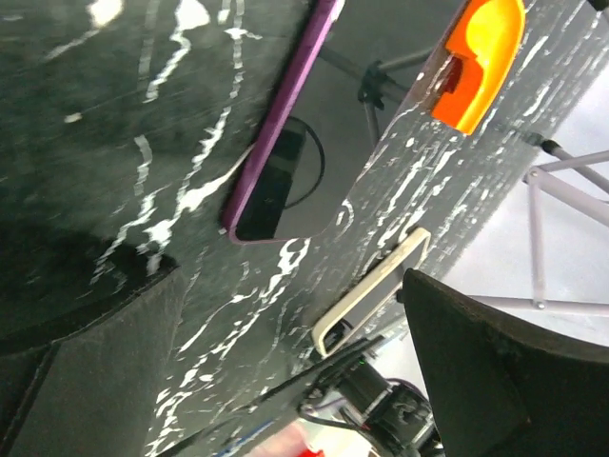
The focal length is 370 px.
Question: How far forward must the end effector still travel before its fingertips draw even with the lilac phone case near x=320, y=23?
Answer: 4.3 centimeters more.

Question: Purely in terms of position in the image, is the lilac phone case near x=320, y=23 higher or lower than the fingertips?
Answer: In the image, the lilac phone case near x=320, y=23 appears higher than the fingertips.

